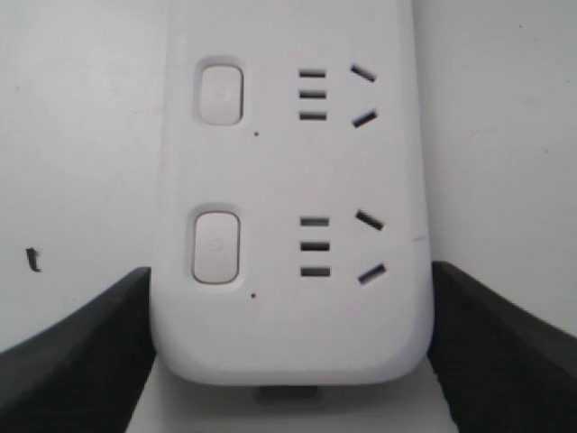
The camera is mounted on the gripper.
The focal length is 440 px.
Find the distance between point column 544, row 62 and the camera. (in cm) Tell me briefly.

16.2 cm, roughly.

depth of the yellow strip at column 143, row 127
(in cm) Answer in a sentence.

I don't see any yellow strip in this image.

